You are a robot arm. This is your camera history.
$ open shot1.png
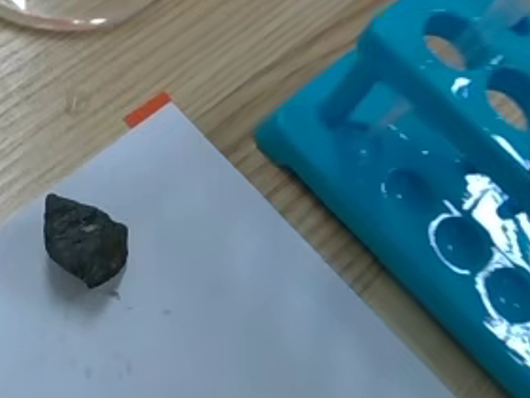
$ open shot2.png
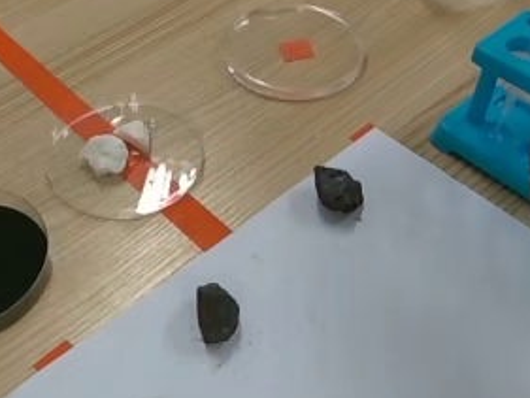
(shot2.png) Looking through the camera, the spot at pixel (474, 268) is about 38.8 centimeters away.
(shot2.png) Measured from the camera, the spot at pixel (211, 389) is 33.9 centimeters away.
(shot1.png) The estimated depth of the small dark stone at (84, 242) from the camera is 20.6 centimeters.
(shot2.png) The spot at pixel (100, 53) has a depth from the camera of 48.4 centimeters.
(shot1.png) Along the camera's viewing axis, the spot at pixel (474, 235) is 25.3 centimeters out.
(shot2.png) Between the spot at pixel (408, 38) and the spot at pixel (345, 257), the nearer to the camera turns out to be the spot at pixel (345, 257).
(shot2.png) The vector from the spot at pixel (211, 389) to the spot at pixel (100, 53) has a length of 24.8 centimeters.
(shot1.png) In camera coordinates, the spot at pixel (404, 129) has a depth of 26.2 centimeters.
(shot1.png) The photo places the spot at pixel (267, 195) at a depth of 25.1 centimeters.
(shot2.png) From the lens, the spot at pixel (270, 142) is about 43.8 centimeters away.
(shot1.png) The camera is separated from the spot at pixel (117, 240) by 21.5 centimeters.
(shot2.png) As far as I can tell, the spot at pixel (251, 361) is 34.9 centimeters from the camera.
